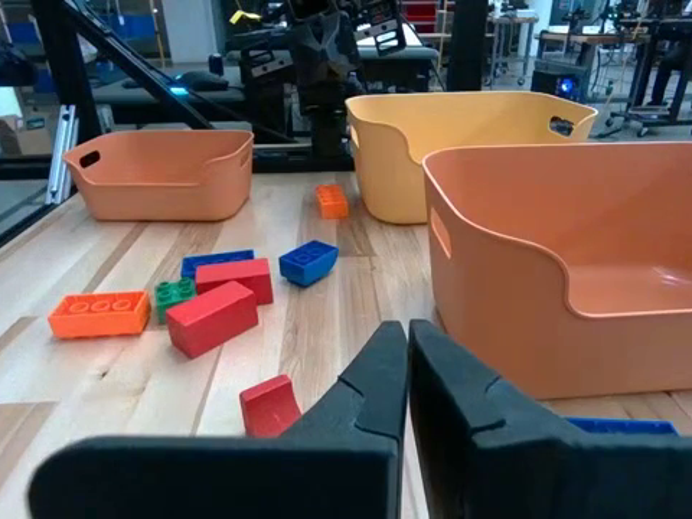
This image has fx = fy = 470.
In image coordinates where x increases rightward, what sign, positive or negative, does the horizontal displacement from the red block at (208,319) to the orange studded block at (88,315) have?
a. negative b. positive
a

To bring the orange studded block at (88,315) into the middle of the view after focusing on the red block at (208,319), should I tell the operator to pan left or right?
a. left b. right
a

